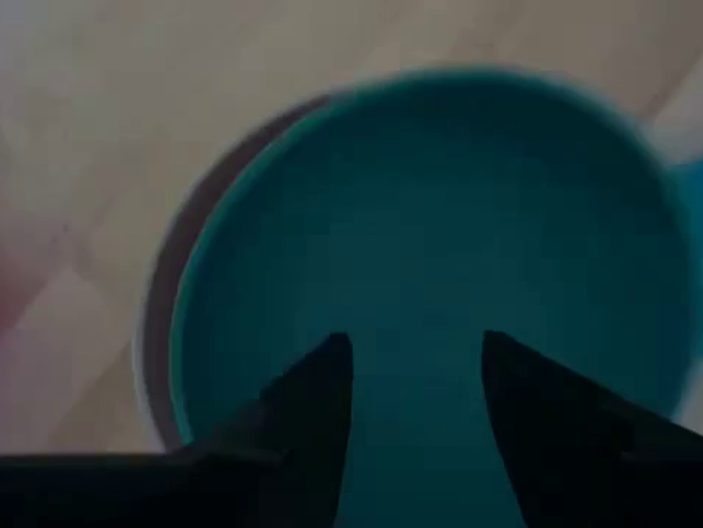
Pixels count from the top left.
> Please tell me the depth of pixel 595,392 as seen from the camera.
Roughly 7.2 cm.
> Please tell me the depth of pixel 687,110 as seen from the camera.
Roughly 22.5 cm.
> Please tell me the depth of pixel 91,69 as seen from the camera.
Roughly 21.3 cm.
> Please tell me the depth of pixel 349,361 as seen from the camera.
Roughly 9.0 cm.
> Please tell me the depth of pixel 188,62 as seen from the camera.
Roughly 21.4 cm.
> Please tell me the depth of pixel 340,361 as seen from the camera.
Roughly 8.7 cm.
